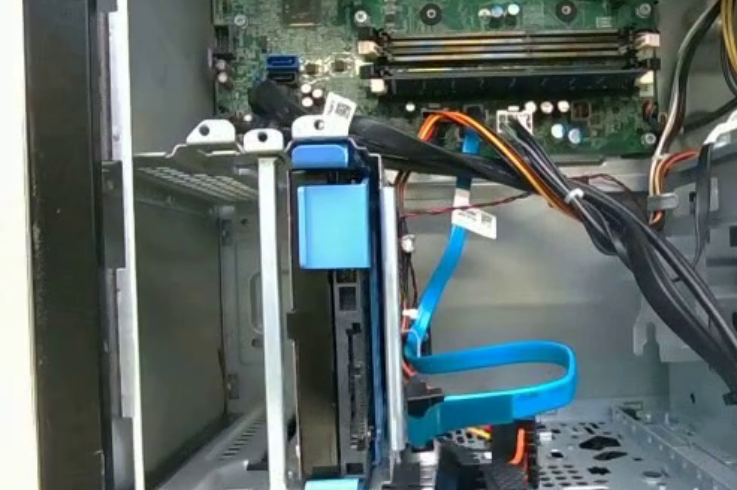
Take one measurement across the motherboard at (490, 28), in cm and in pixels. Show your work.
Real size: about 23.9 cm
Endpoints: (216, 28), (654, 28)
Size in pixels = 654 - 216 = 438 px
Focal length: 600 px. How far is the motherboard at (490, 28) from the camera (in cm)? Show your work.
Depth = focal length * real size / size in pixels = 600 * 23.9 / 438 = 32.7 cm
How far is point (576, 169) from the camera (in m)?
0.338
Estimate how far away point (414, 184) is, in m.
0.334
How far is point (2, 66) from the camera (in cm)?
34.3
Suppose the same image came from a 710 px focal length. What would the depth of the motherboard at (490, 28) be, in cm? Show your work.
Depth = focal length * real size / size in pixels = 710 * 23.9 / 438 = 38.7 cm
